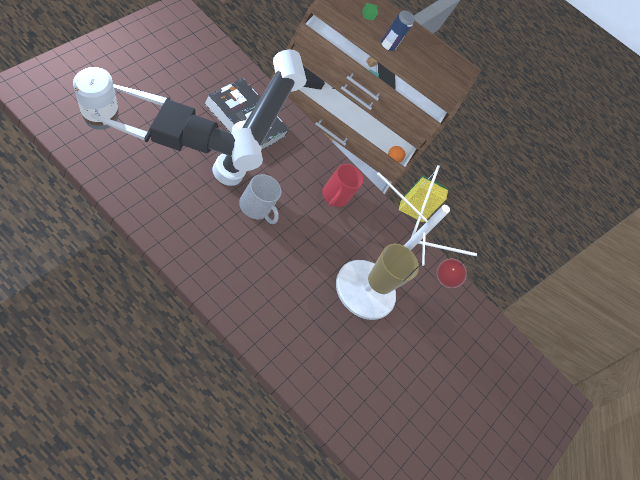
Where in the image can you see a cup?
(397, 265)

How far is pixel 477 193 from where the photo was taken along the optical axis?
146.19 inches

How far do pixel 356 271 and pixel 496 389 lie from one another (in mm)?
444

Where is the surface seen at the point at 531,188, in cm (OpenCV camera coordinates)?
(97.1, -23.6, 387.7)

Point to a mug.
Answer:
(342, 185)

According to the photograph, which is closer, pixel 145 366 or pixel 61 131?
pixel 61 131

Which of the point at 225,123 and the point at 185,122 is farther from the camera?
the point at 225,123

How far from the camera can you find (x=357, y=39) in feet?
9.861

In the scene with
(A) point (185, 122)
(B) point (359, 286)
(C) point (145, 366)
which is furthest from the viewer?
(C) point (145, 366)

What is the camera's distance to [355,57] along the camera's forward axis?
312.1 cm

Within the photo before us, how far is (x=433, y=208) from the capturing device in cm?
201.2

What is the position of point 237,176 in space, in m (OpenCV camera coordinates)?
(-0.196, -0.151, 2.006)

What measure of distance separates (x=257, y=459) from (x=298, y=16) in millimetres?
2055

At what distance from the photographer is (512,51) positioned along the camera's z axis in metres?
4.356

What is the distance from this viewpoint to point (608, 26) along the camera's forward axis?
4.808 meters

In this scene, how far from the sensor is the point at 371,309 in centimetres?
199.6

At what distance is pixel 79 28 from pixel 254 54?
28.59 inches

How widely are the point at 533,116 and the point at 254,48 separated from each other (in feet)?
4.772

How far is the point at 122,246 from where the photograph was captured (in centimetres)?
286.8
